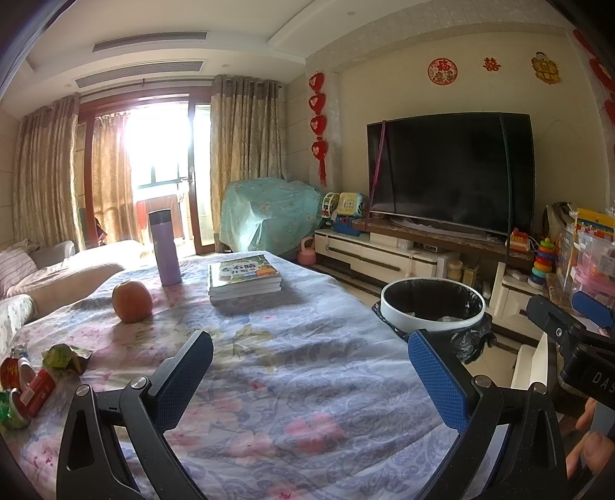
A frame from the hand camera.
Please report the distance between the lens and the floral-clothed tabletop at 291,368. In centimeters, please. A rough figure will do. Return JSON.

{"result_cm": 23}

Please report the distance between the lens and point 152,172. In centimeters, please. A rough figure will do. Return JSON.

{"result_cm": 241}

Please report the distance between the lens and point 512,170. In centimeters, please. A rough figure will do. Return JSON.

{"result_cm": 88}

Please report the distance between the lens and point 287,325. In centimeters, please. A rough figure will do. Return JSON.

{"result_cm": 32}

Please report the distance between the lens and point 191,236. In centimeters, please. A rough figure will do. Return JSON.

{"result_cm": 236}

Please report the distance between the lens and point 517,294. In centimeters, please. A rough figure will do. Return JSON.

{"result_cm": 88}

